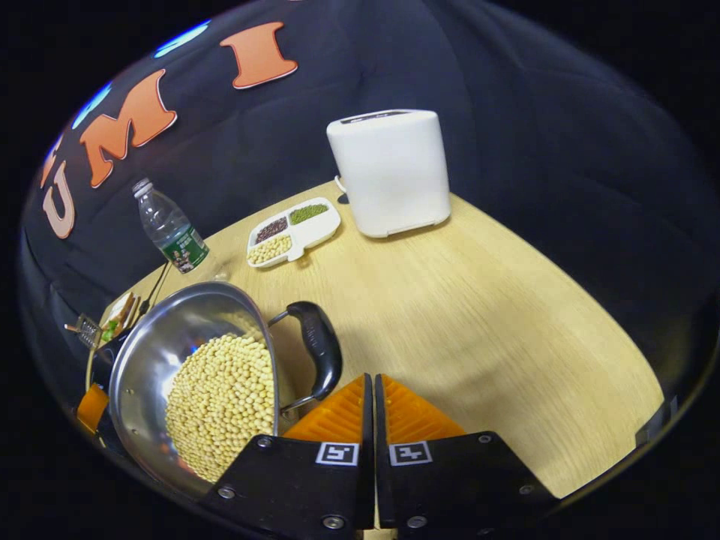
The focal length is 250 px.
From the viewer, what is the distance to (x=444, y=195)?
0.812 feet

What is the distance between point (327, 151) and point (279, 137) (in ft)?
0.440

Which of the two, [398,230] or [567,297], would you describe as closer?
[567,297]

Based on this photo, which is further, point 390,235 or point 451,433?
point 390,235

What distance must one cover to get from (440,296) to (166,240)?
1.123 feet

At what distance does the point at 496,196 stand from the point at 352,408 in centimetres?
75.7

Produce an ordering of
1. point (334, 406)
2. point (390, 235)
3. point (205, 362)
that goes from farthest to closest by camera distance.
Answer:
point (390, 235) → point (205, 362) → point (334, 406)

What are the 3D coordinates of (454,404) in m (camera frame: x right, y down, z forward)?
(0.066, 0.107, 0.133)

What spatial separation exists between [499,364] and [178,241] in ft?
1.262

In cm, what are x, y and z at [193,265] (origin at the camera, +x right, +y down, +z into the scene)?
(-23.6, -0.8, 28.0)

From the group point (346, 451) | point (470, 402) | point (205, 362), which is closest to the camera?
point (346, 451)

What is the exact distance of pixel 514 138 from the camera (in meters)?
0.442

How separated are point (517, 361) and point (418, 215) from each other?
0.197 meters

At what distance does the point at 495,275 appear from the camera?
8.14 inches

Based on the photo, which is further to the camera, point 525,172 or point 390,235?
point 525,172

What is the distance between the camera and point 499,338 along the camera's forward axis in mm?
160

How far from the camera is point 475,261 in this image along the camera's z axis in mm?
228

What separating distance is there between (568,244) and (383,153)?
2.086 feet

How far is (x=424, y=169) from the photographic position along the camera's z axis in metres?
0.221

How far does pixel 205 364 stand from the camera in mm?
209

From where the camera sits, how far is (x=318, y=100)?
0.453m

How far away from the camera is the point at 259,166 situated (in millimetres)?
525

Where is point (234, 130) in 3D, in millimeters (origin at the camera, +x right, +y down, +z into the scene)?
(-315, -393, 439)
